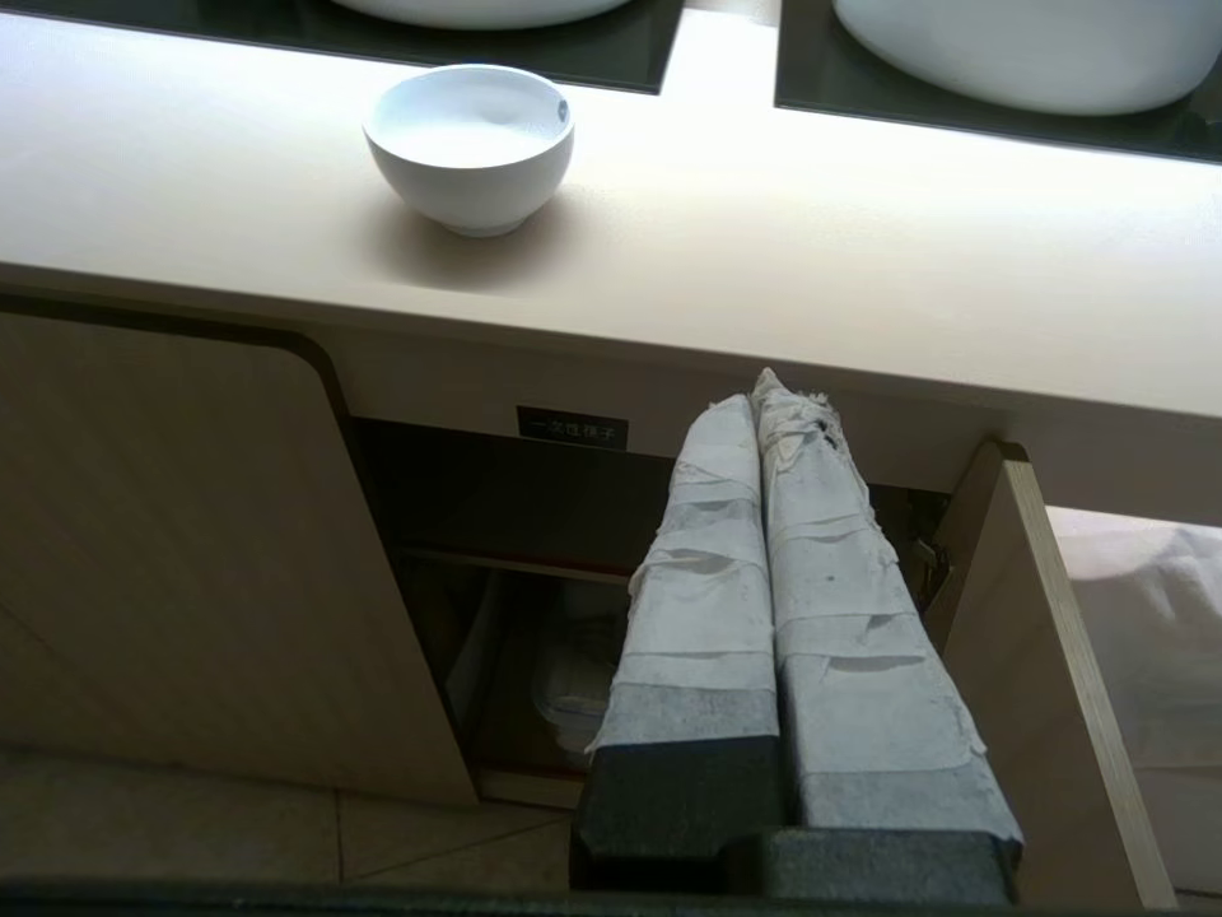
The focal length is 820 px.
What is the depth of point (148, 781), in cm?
115.1
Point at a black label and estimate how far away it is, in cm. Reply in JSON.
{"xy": [541, 424], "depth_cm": 49.4}
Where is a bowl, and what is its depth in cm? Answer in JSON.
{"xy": [467, 129], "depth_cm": 49.4}
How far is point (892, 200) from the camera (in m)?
0.53
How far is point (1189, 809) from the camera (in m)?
0.94
